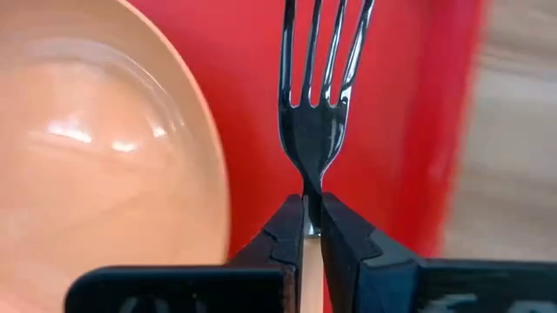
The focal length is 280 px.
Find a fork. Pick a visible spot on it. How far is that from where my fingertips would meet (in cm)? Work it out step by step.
Where the fingertips would meet: pixel (311, 206), depth ≈ 10.9 cm
Fork: pixel (312, 125), depth ≈ 10.3 cm
Ahead = object depth − fingertip depth = 10.3 − 10.9 = -0.6 cm
Right of the fingertips ≈ 0.0 cm
Down from the fingertips ≈ -3.0 cm
Straight-line distance = √(ahead² + right² + down²) = √((-0.6)² + 0.0² + (-3.0)²) = 3.1 cm
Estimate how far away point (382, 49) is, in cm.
15.1
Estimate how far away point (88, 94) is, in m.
0.181
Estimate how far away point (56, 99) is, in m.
0.187
